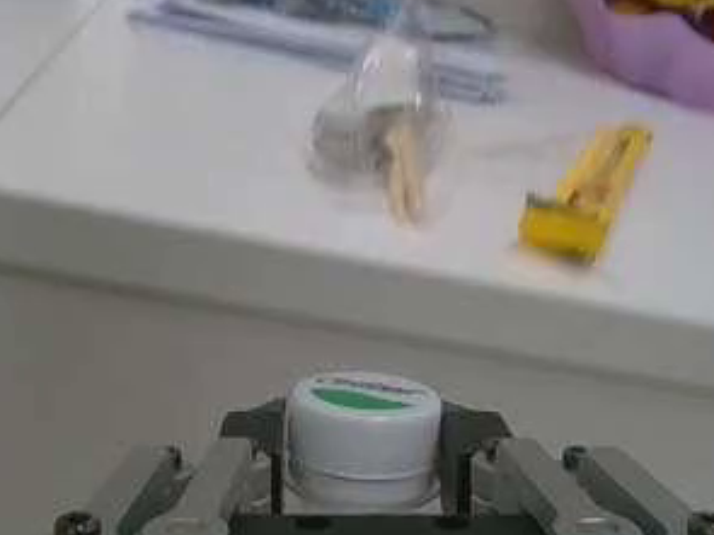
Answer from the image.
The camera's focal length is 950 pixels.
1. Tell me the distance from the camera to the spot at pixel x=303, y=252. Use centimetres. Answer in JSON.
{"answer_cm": 29.8}
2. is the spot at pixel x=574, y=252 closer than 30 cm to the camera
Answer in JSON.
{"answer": false}
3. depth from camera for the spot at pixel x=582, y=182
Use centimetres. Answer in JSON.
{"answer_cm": 43.9}
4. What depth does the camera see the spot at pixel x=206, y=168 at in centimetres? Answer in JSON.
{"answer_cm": 33.8}
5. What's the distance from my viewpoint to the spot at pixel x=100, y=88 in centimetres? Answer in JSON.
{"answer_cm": 39.2}
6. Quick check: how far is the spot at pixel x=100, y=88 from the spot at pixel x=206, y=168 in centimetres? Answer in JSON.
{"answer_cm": 8.6}
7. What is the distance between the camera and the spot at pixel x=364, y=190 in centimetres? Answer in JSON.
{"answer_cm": 36.0}
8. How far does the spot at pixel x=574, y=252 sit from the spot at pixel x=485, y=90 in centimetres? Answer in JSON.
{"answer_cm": 21.9}
